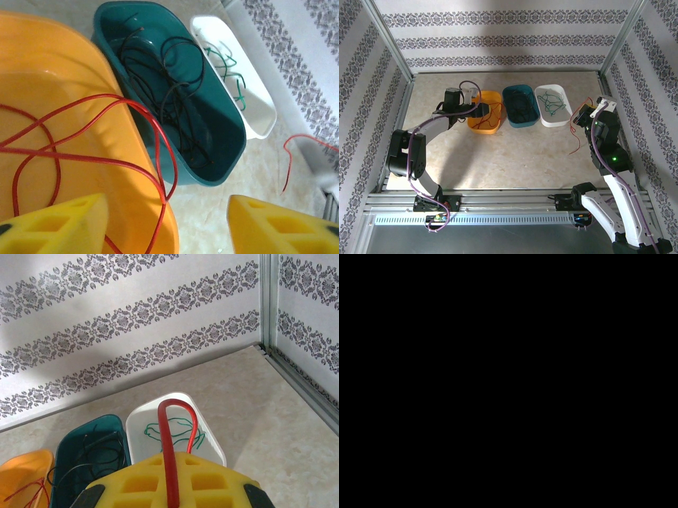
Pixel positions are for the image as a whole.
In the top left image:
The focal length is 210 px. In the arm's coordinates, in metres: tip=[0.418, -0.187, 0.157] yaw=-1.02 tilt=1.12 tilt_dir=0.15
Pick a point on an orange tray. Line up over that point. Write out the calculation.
Orange tray: pixel (69, 69)
Going straight down, the gripper lands at: (71, 225)
Gap right in the picture ≈ -0.045 m
Gap up in the picture ≈ 0.145 m
Picture right, in the arm's axes = (cos(yaw), sin(yaw)) = (cos(-1.02), sin(-1.02)) = (0.523, -0.852)
Picture up, in the arm's axes = (-sin(yaw), cos(yaw)) = (0.852, 0.523)
Move = gap right × picture right + gap up × picture up = -0.045 × (0.523, -0.852) + 0.145 × (0.852, 0.523) = (0.100, 0.114) m
New position = tip + move = (0.418, -0.187) + (0.100, 0.114) = (0.518, -0.073) m
Length of the move = √(0.100² + 0.114²) = 0.152 m
Lined up before the move (within 0.02 m)? 0.152 ≥ 0.02, so no
